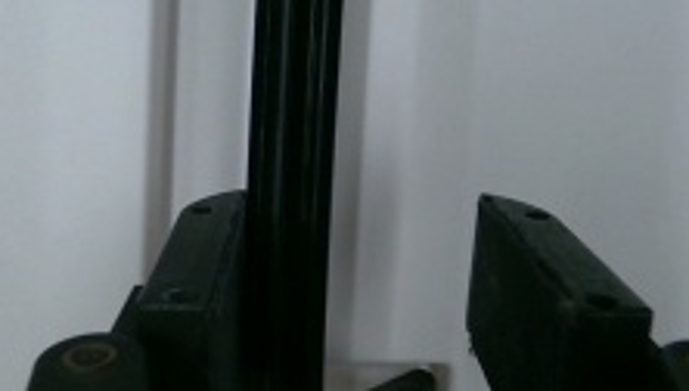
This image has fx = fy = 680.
Operator: From this vantage point, how far off is the spot at pixel [94, 32]?
Robot: 11.2 centimetres.
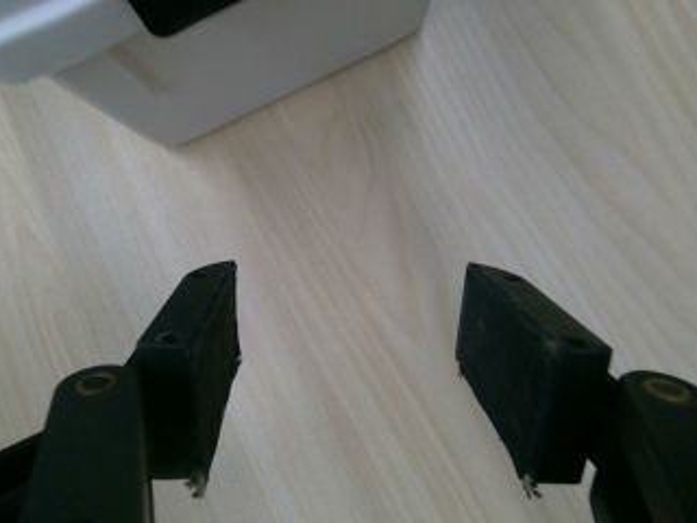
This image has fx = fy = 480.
Operator: From this vantage point, how far off is the spot at pixel [192, 434]?
Robot: 7.1 centimetres.
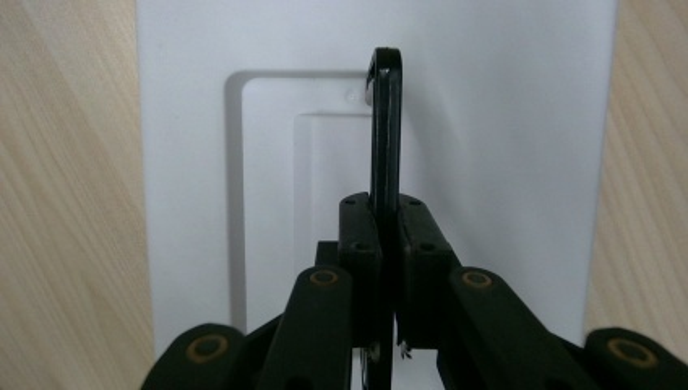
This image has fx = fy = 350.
Operator: From this vantage point, how far off is the spot at pixel [485, 169]?
Robot: 14.6 centimetres.
